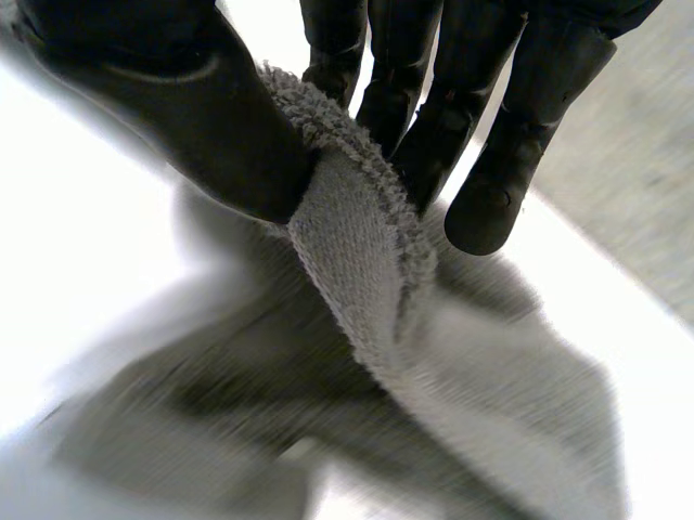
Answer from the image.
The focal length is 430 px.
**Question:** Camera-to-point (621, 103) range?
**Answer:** 20.5 inches

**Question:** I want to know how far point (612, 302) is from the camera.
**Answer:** 18.0 inches

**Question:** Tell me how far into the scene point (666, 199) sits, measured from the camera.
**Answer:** 20.5 inches

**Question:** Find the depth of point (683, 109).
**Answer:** 19.3 inches

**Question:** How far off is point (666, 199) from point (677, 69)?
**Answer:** 5.9 inches

